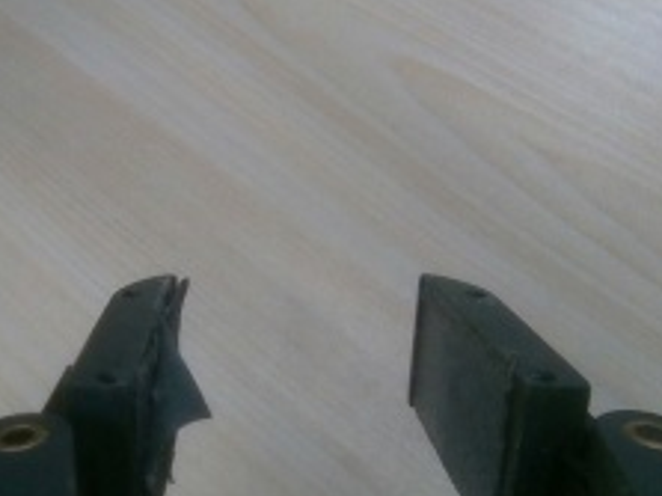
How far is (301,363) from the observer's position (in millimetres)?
159

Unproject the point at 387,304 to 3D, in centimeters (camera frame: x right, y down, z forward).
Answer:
(1.4, 1.5, 16.8)

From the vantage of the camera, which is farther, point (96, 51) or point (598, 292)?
point (96, 51)

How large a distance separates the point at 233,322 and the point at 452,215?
6.6 centimetres

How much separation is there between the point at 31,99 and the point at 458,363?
16.2 centimetres

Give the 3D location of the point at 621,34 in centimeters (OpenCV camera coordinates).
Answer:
(8.7, -6.4, 21.2)

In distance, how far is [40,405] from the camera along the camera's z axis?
150 mm

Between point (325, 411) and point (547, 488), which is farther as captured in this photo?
point (325, 411)

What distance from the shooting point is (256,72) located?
0.655 feet

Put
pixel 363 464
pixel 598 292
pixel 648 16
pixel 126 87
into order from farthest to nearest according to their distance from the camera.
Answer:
1. pixel 648 16
2. pixel 126 87
3. pixel 598 292
4. pixel 363 464

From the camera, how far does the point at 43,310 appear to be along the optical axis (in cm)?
16.1

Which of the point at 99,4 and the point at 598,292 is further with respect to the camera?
the point at 99,4

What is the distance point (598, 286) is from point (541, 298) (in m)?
0.015

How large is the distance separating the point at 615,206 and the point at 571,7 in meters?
0.071

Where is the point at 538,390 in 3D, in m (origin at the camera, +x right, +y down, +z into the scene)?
(0.022, 0.016, 0.073)

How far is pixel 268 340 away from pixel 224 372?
0.014 meters

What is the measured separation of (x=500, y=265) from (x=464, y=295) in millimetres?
84

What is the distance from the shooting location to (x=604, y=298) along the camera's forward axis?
0.172m

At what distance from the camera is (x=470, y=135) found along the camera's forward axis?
7.58 inches

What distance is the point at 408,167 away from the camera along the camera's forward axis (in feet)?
0.612

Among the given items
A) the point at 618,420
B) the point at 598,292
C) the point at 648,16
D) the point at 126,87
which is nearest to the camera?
the point at 618,420

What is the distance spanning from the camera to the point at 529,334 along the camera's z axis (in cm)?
8.6

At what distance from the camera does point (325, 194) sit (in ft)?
0.595
